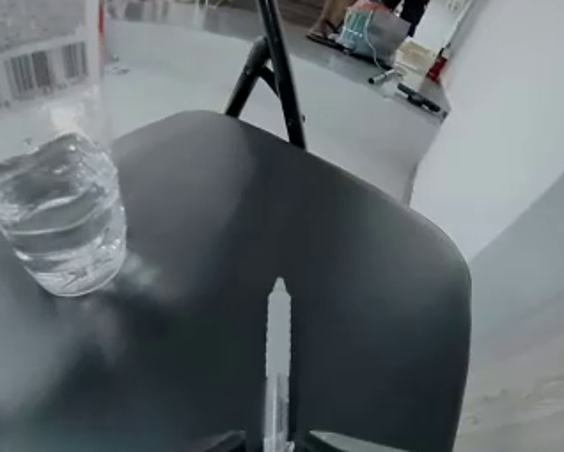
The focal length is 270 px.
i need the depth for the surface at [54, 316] The distance from the camera to the surface at [54, 316] is 97 mm.
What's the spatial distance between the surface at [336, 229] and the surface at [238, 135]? The direct distance between the surface at [336, 229] and the surface at [238, 135] works out to 135 mm.
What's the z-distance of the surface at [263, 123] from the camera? The distance between the lens and the surface at [263, 123] is 1356 mm.
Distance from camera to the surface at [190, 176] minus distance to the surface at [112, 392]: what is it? The range offset of the surface at [190, 176] beyond the surface at [112, 392] is 115 mm.
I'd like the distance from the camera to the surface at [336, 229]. The z-distance from the camera to the surface at [336, 229] is 193 mm.
